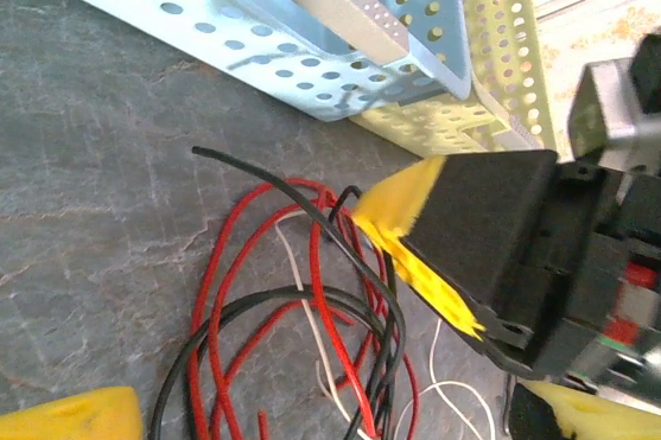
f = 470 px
From the hand's current position, the yellow basket located at (464,120) is to the right.
To be level with the yellow basket located at (464,120), the gripper must still advance 21 centimetres.
